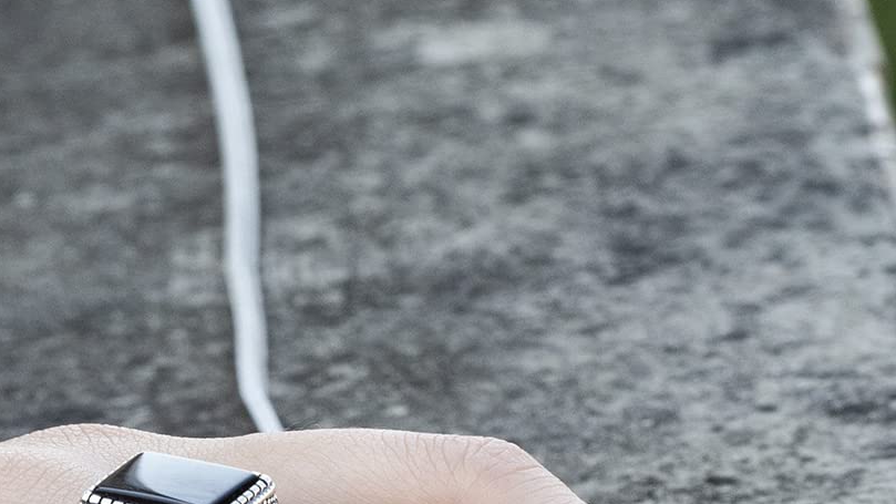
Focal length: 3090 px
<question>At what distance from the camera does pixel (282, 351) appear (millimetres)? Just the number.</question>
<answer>453</answer>
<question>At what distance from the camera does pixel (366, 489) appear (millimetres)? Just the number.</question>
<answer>368</answer>
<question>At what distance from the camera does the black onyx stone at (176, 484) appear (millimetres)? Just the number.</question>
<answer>356</answer>
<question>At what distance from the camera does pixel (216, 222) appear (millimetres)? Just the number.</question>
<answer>481</answer>
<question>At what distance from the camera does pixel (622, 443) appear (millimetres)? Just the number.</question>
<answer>422</answer>
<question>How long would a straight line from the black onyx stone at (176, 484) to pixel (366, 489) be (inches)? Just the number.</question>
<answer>1.0</answer>
